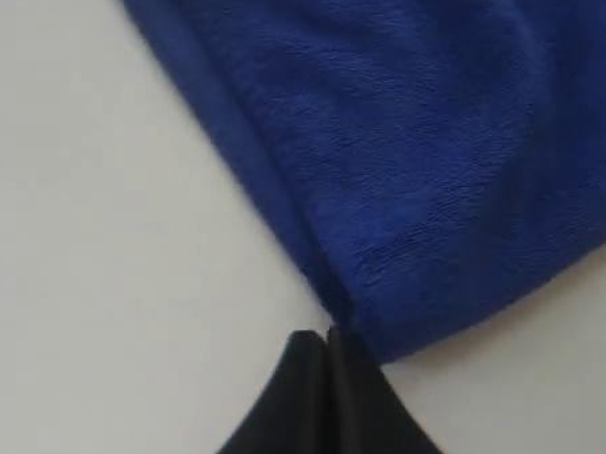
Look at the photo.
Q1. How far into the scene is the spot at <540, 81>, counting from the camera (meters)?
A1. 0.195

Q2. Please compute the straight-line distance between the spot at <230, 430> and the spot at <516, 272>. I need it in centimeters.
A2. 9.2

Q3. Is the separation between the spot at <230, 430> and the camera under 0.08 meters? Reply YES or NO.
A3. NO

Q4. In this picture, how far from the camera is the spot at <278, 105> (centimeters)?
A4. 19.7

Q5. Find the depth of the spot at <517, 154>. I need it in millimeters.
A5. 191

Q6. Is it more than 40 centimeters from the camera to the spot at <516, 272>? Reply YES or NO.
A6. NO

